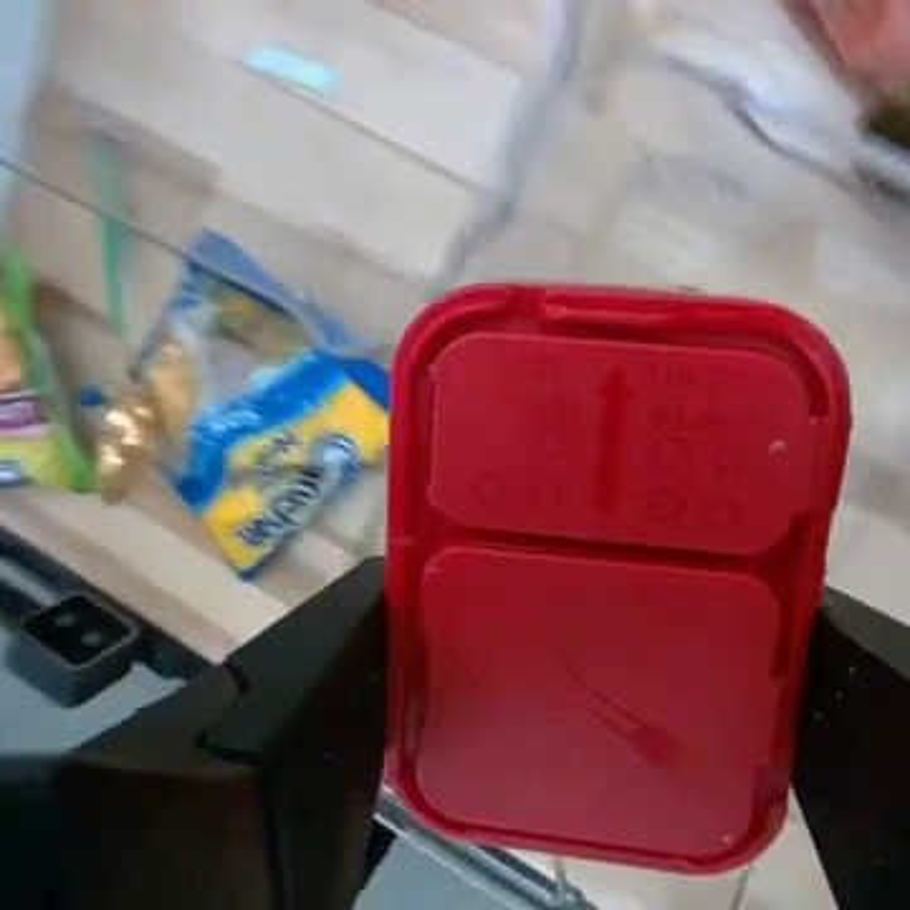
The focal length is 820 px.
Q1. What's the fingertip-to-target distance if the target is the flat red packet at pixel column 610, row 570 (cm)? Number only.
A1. 2.2

